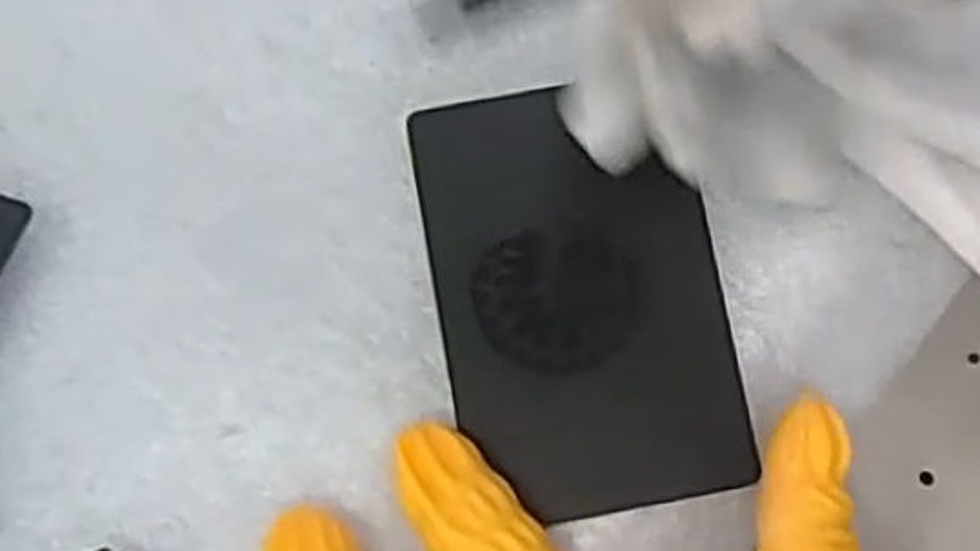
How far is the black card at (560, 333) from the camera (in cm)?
23.7
